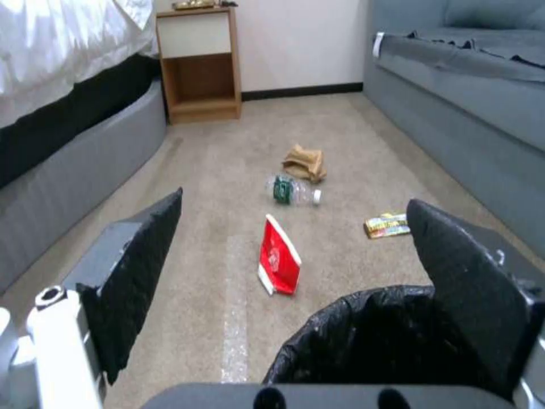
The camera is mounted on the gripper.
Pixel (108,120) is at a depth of 100 centimetres.
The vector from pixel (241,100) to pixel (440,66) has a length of 121 centimetres.
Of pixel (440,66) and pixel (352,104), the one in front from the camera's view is pixel (440,66).
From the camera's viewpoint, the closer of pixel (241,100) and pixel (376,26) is pixel (376,26).
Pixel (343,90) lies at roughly 187 centimetres from the camera.
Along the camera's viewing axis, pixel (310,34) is 175 centimetres out.
